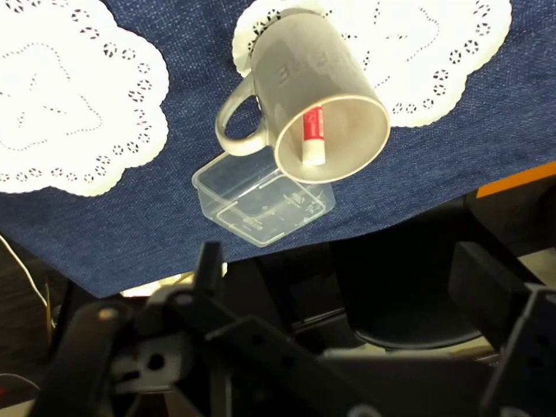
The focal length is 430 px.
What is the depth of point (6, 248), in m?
1.631
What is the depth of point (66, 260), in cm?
57.3
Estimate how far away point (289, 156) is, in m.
0.329
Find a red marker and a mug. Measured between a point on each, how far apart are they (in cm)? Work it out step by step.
Red marker: at (313, 146), depth ≈ 33.1 cm
Mug: at (307, 76), depth ≈ 29.6 cm
Offset across the image ≈ 4.5 cm
Depth offset = 33.1 − 29.6 = 3.5 cm
Distance = √(offset across the image² + depth offset²) = √(4.5² + 3.5²) = 5.7 cm
